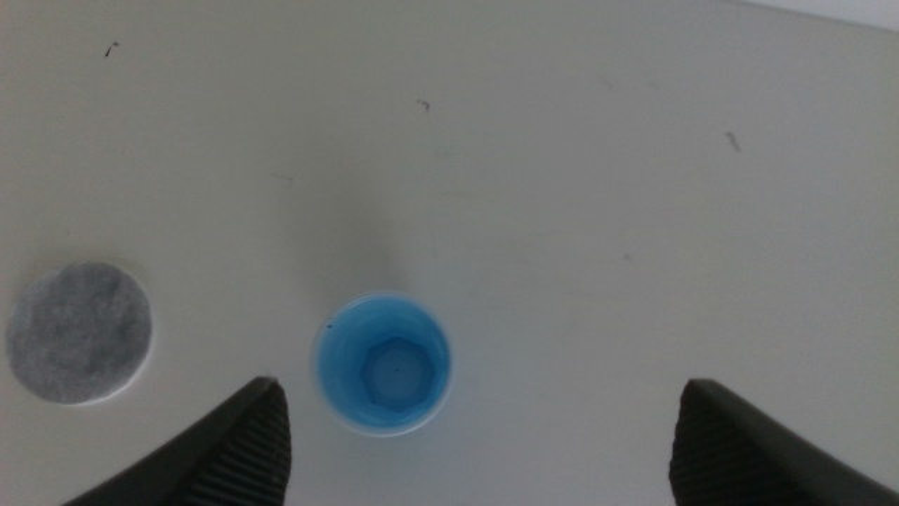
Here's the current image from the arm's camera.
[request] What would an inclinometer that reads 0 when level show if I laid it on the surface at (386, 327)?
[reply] 69 degrees
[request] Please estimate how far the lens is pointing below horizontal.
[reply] 76 degrees
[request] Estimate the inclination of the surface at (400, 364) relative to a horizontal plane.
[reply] 5 degrees
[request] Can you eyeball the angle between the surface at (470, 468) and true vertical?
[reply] 90 degrees
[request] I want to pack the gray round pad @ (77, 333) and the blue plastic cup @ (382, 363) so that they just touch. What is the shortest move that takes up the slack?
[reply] 5 inches
